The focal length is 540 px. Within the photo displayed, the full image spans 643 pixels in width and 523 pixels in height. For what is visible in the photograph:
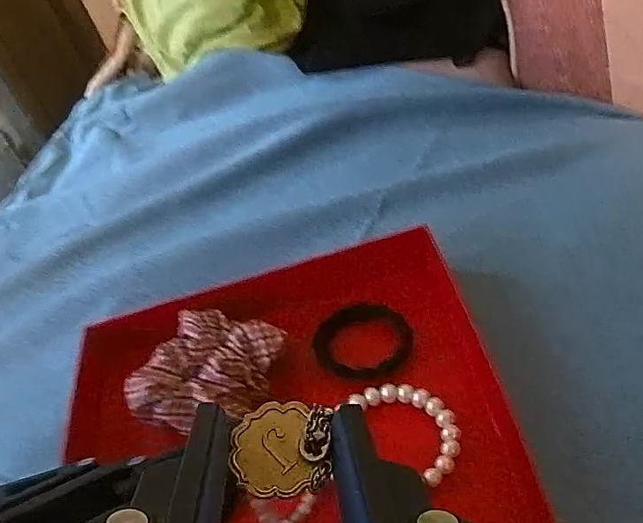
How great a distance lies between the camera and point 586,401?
25.1 centimetres

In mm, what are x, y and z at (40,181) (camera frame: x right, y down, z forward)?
(-350, -103, 608)

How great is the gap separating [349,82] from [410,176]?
15.5cm

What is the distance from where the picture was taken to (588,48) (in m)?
0.42

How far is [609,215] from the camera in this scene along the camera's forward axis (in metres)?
0.34

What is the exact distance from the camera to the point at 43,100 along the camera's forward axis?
0.95m

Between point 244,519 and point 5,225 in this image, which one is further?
point 5,225

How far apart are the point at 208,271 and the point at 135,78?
0.43m

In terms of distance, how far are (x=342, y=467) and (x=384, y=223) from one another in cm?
29.5

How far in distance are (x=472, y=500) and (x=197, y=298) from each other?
0.20 metres

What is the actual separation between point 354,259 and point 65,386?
222 millimetres

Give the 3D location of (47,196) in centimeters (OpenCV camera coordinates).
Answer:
(-30.2, -7.4, 54.3)

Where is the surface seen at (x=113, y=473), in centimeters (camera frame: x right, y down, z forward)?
(-8.1, 8.3, 19.0)

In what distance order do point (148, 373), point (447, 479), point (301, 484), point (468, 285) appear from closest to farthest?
1. point (301, 484)
2. point (447, 479)
3. point (148, 373)
4. point (468, 285)

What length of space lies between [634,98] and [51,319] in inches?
21.34

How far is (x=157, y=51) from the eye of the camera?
2.064 ft

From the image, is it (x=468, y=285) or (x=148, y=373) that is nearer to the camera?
(x=148, y=373)

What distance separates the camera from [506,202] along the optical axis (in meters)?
0.37

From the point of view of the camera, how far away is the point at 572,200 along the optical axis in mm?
359

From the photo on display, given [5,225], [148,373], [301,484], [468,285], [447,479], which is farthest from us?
[5,225]

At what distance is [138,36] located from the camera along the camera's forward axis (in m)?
0.70

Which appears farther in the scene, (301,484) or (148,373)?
(148,373)

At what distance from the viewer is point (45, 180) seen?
0.61 meters
